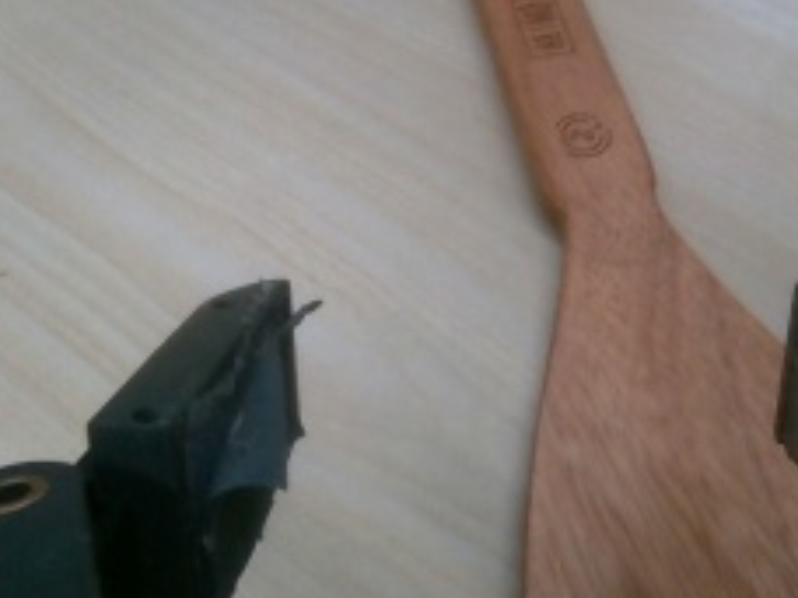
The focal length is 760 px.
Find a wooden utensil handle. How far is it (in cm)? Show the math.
Position in the image: (565, 96)
Opposite edges: (506, 89), (604, 53)
Apparent size = √((604 - 506)² + (89 - 53)²) = 104 px
Actual size ≈ 2.4 cm
Depth = focal length × actual size / apparent size = 760 × 2.4 / 104 = 17.5 cm
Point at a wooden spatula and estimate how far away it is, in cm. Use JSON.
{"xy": [708, 589], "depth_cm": 11.8}
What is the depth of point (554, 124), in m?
0.159
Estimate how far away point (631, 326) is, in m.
0.139
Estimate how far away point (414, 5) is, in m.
0.189
